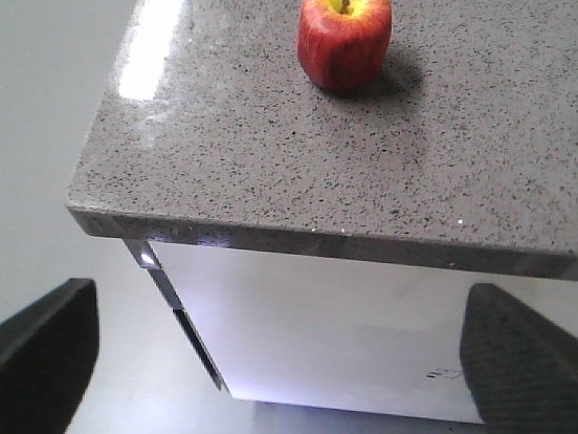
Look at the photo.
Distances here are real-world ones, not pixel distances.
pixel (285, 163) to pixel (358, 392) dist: 0.6 m
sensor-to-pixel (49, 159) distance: 1.4 m
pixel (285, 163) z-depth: 0.3 m
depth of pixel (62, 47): 1.6 m
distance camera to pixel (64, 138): 1.4 m
